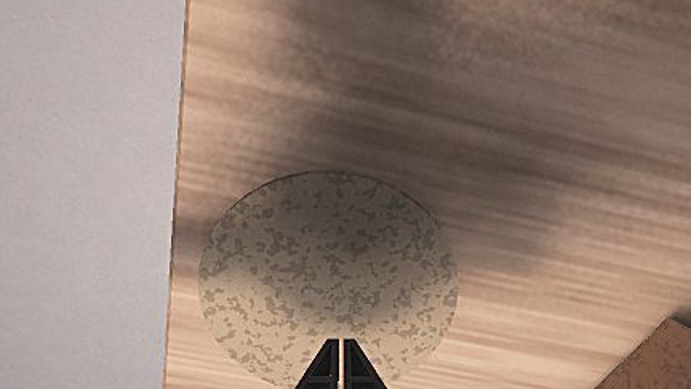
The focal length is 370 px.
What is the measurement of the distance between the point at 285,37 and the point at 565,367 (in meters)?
0.153

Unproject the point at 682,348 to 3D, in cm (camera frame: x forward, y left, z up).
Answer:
(12.1, -11.4, -5.2)

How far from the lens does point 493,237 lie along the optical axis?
0.121 metres

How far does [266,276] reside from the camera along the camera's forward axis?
0.397ft

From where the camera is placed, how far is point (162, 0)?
0.835 metres

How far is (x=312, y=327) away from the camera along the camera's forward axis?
5.02 inches

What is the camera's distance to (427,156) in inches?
4.41

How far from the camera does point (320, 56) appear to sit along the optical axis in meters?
0.103

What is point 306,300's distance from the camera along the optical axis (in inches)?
4.88

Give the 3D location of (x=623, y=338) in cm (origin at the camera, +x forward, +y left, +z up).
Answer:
(13.4, -10.3, -5.4)

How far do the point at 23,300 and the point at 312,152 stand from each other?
1390mm

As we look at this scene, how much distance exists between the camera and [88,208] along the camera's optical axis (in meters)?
0.990
